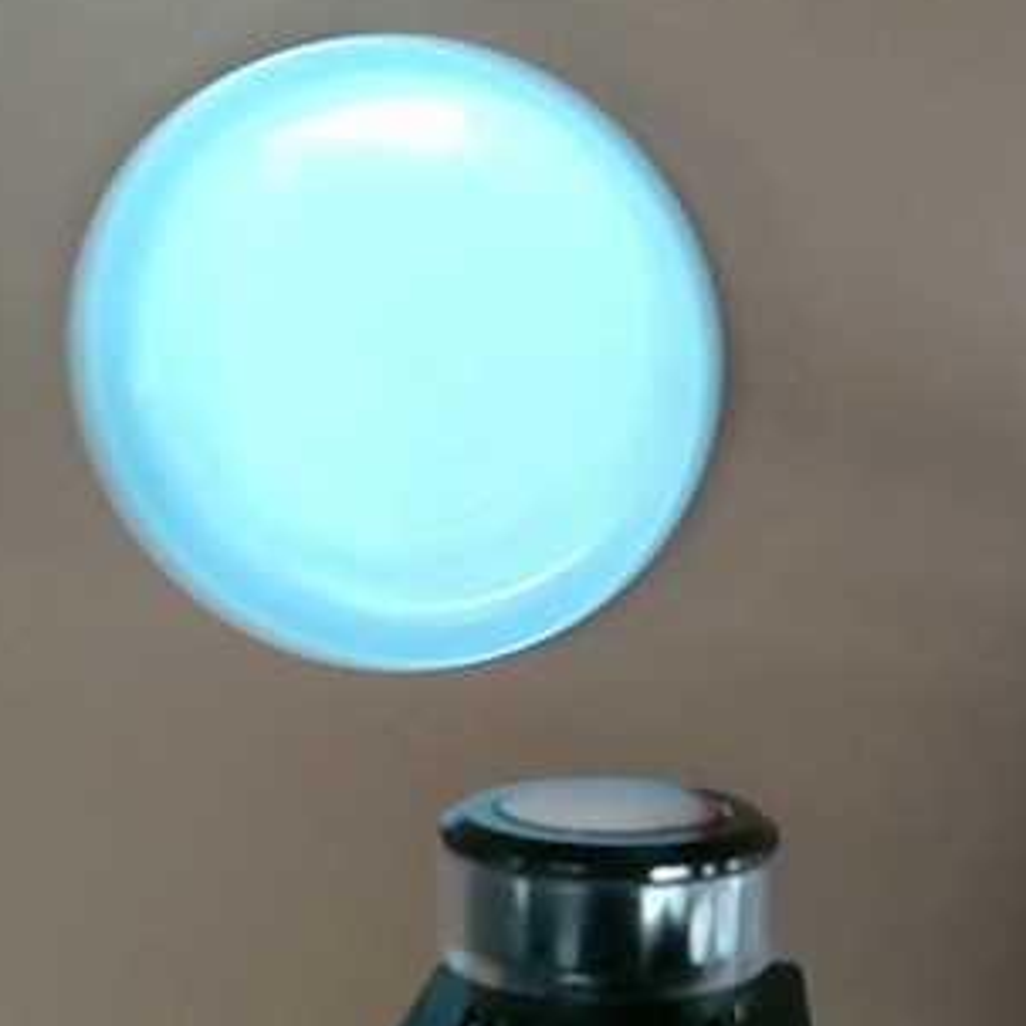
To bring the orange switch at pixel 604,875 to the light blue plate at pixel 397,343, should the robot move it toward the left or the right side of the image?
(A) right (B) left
B
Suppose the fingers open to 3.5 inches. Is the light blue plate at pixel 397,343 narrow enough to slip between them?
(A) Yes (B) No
B
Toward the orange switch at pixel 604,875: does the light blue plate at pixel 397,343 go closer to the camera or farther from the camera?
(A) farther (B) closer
B
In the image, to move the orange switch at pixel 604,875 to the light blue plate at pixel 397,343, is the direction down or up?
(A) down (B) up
B
